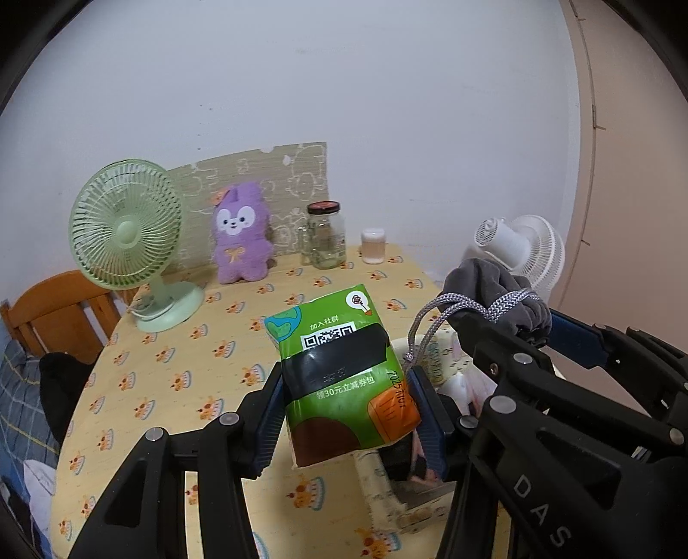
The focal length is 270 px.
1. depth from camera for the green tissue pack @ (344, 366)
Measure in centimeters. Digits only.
9.9
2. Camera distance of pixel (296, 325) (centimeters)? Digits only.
11.1
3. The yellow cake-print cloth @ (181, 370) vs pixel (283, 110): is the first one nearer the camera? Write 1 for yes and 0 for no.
1
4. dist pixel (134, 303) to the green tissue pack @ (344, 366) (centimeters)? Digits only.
65.4
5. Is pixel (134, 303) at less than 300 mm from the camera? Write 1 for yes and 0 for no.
0
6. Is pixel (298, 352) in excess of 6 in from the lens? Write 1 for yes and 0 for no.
0
